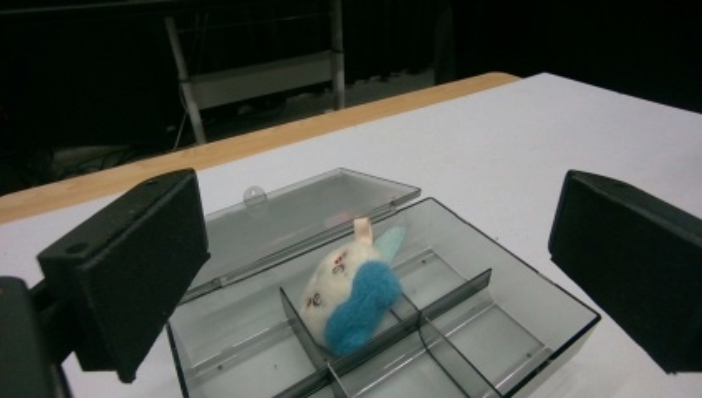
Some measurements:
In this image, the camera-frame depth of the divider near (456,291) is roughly 8.5 inches.
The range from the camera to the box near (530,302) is 8.3 inches.
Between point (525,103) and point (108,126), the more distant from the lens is point (108,126).
